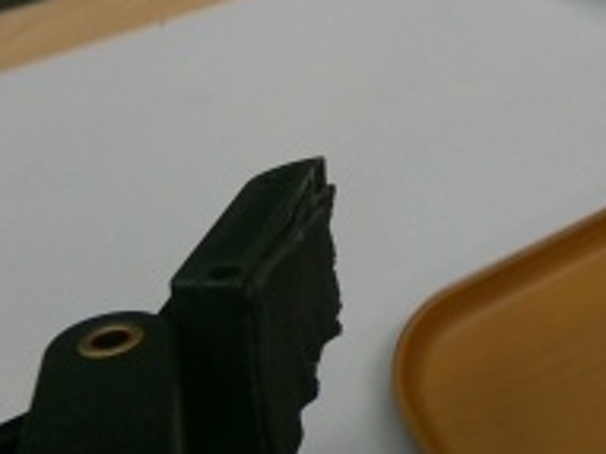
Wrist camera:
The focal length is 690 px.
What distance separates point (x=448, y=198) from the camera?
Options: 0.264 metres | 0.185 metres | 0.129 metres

0.264 metres

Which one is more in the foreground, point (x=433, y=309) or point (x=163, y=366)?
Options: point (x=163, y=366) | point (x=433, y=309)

point (x=163, y=366)

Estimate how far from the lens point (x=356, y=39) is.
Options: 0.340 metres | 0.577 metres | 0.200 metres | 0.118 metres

0.340 metres

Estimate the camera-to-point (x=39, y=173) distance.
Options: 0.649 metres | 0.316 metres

0.316 metres

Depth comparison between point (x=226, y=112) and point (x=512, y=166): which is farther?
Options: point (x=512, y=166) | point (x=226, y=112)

point (x=226, y=112)

